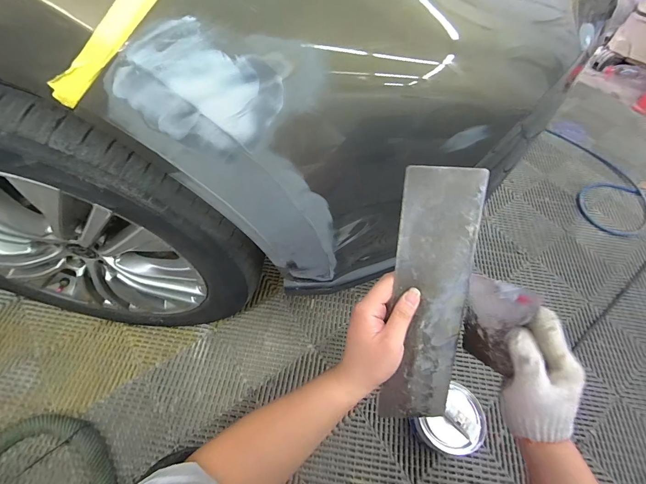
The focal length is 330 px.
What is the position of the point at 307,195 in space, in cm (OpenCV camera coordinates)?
(-2.0, -5.8, 41.0)

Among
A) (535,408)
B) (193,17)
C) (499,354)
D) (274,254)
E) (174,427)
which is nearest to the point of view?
(193,17)

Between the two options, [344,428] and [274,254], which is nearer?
[274,254]

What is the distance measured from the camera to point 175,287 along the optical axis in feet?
2.30

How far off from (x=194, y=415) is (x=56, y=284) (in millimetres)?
455

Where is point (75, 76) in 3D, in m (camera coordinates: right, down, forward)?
(-0.219, -0.146, 0.287)

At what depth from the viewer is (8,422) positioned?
2.370ft

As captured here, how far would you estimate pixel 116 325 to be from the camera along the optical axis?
884mm

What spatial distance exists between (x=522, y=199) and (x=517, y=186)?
7.5cm

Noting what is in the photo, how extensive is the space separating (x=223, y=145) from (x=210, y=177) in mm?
51

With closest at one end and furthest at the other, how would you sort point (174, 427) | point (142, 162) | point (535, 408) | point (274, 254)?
1. point (535, 408)
2. point (142, 162)
3. point (274, 254)
4. point (174, 427)

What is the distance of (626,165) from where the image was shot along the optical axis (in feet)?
4.01

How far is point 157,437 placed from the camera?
2.426 feet

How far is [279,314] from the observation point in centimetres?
95.5

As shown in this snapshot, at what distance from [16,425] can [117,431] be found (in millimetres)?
195

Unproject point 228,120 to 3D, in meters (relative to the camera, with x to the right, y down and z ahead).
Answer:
(-0.093, -0.119, 0.321)

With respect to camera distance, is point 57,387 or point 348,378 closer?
point 348,378

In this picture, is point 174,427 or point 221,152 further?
point 174,427

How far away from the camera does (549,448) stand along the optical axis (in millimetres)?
318

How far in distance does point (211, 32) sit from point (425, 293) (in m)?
0.33

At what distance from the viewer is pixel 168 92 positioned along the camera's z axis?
29.5 cm

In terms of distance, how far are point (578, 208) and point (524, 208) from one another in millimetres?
192

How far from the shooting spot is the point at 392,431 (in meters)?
0.76
